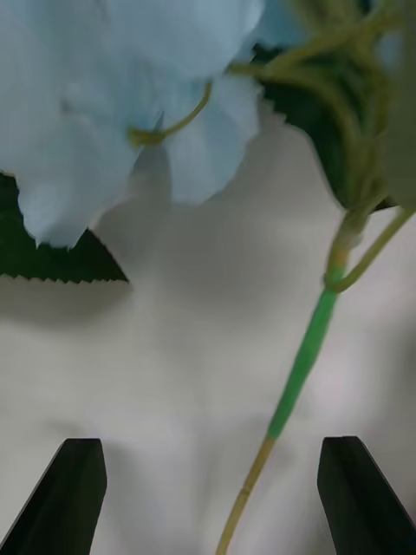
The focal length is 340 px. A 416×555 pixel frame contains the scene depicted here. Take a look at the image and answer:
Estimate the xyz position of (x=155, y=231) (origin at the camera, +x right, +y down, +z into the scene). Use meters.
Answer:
(-0.016, -0.015, 0.111)

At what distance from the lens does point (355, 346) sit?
116 millimetres

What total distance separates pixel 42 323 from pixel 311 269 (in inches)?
3.56

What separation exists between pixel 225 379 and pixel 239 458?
1.11 inches

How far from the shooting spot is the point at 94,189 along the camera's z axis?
0.086m

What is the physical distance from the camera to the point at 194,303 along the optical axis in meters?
0.112

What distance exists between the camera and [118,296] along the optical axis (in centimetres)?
11.1

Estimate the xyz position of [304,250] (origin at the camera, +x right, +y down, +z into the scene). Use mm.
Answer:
(34, -9, 113)

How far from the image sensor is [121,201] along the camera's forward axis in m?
0.109

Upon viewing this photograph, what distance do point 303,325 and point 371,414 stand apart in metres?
0.040

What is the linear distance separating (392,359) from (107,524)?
0.370 feet

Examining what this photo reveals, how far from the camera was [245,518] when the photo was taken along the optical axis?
0.117 metres

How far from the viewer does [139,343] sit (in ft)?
0.368

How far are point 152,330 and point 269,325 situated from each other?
3.9 centimetres

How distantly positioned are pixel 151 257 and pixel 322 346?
0.065 m

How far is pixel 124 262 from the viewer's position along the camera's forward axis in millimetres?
111

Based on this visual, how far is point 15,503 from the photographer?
11.3cm

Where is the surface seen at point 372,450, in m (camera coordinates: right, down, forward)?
(0.059, 0.061, 0.119)
